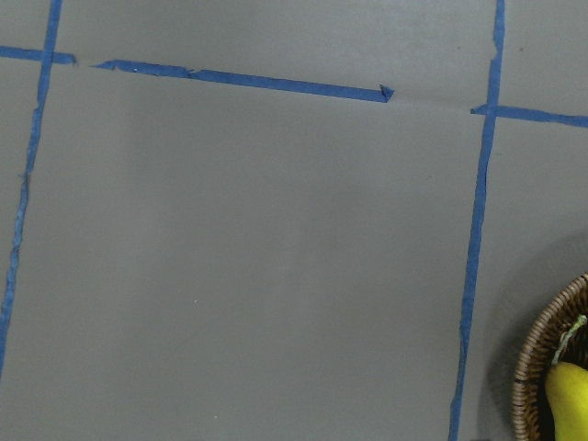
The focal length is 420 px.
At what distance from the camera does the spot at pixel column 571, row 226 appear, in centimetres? 36.6 centimetres
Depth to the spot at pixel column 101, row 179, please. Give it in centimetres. 37.4 centimetres
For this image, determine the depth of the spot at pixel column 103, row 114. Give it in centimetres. 37.6 centimetres
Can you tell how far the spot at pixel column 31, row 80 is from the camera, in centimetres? 37.8 centimetres
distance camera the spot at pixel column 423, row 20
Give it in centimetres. 37.6 centimetres
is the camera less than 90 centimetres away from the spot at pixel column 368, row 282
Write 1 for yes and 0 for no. 1
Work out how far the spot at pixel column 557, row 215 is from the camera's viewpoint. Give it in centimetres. 36.7 centimetres
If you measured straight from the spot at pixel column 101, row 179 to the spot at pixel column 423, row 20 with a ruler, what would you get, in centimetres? 31.7 centimetres
